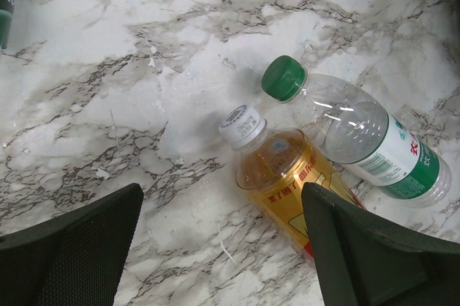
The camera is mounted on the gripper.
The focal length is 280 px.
If the arm reached for the image centre instead of the bottle at [357, 133], which way would it be off from the bottle at [357, 133], left or right?
Left.
Which half of the photo should I crop off to keep the bottle at [357, 133], right or left?
Left.
Would you agree or disagree that, from the camera's view, the green cap at [284, 76] is not on the gripper's left?
Agree.
